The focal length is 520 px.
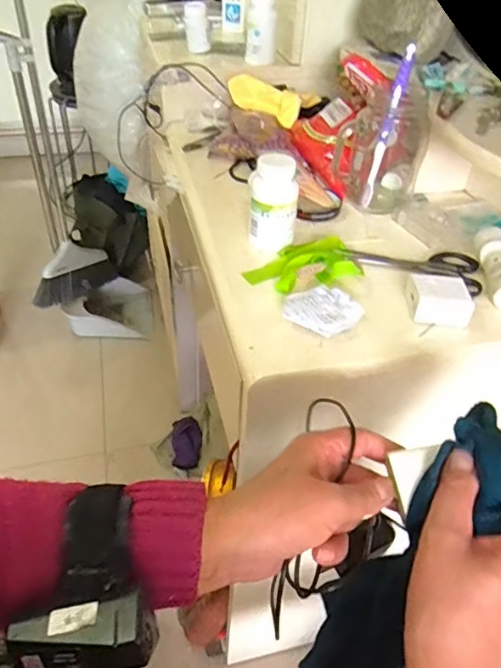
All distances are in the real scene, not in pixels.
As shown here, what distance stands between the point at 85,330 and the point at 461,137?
4.265 ft

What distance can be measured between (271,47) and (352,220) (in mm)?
375

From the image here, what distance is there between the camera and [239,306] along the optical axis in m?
0.511

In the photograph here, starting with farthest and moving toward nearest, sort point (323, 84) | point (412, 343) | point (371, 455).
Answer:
point (323, 84)
point (412, 343)
point (371, 455)

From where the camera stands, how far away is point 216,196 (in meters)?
0.711

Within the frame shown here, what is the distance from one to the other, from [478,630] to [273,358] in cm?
24.6

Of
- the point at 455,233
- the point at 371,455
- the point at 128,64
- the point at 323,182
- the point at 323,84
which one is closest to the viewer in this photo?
the point at 371,455

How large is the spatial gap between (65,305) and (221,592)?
0.958 m

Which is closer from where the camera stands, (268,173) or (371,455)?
(371,455)

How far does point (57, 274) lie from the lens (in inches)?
56.75

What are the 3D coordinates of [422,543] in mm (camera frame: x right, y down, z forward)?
(99, 121, 300)

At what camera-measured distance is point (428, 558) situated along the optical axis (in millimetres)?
292

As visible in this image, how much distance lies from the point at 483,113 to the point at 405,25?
21.0cm

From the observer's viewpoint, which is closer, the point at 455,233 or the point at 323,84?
the point at 455,233

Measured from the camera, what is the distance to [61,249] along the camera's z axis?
4.725 ft

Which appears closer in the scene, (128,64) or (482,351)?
(482,351)

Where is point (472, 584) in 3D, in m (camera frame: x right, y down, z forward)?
(0.118, 0.133, 0.276)

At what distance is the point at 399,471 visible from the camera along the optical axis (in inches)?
13.46

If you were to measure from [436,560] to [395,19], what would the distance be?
679 millimetres

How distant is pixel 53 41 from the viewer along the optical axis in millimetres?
1663

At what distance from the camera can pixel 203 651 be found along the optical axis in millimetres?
961

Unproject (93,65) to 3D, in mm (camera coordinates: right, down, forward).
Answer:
(-376, -644, 1232)

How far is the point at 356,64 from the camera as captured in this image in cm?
69.1
